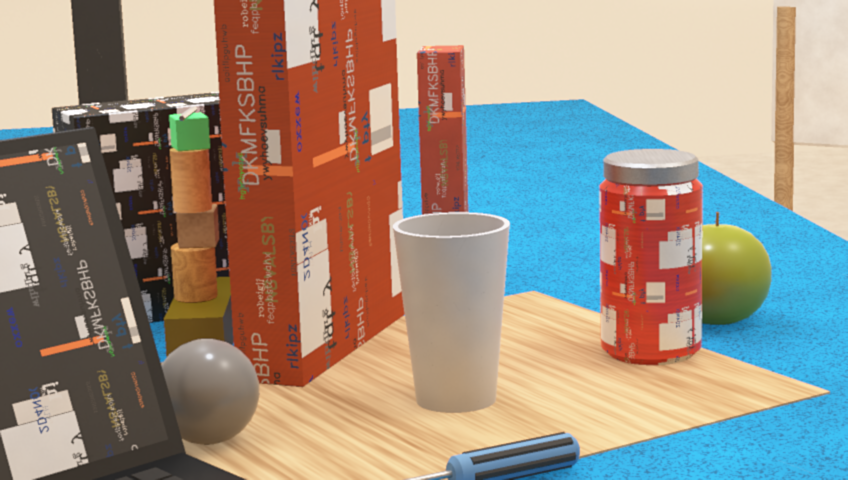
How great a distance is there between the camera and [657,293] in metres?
1.086

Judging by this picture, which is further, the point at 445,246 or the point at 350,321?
the point at 350,321

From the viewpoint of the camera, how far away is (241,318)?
1.085m

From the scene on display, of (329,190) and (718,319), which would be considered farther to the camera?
(718,319)

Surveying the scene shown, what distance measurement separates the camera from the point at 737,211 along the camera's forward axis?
1.588m

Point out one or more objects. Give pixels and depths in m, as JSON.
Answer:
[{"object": "screwdriver", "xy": [512, 459], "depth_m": 0.896}, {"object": "cylinder", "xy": [194, 274], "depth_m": 1.159}]

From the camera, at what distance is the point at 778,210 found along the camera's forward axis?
5.204 feet

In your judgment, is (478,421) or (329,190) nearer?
(478,421)

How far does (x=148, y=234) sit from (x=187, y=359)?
0.305 meters

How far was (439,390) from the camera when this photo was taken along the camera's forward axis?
101.7cm

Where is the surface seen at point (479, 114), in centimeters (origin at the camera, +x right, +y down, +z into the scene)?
(7.7, -17.4, 227.1)

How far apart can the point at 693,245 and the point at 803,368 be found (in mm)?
110

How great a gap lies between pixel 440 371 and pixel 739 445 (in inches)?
7.39

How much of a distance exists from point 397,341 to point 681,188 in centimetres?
24.0

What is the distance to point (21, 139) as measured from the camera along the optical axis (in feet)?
3.002

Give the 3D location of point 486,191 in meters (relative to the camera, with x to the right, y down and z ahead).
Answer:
(0.066, -0.051, 1.726)

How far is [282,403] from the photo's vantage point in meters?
1.049

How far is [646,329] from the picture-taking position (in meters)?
1.092
